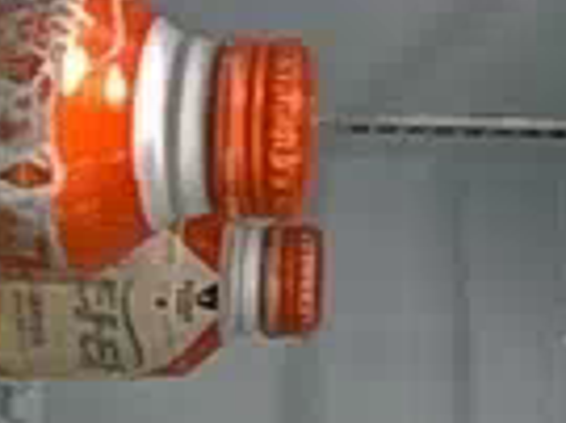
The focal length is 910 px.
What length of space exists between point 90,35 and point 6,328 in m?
0.150

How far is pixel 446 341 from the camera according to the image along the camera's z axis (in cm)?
44.8

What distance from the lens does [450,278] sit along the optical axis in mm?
458

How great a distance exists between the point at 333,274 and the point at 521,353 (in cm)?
10.1

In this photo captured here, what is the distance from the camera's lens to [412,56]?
0.385 m

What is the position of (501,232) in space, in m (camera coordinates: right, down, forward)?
(0.113, 0.011, 0.464)

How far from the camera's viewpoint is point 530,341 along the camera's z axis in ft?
1.460

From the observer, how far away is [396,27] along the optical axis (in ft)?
1.197

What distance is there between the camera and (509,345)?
0.445 m

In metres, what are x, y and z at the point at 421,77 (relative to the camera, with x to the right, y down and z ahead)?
(0.062, -0.060, 0.401)

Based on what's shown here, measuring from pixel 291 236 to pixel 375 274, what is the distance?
176 millimetres

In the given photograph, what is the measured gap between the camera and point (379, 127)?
1.474 feet

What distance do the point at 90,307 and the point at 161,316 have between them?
0.070 feet

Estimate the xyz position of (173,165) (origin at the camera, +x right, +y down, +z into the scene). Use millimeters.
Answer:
(-20, -9, 170)

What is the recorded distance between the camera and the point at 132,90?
164 millimetres

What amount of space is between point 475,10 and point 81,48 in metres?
0.225

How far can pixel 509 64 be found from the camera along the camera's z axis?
1.268 feet

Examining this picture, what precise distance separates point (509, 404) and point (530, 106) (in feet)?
0.468
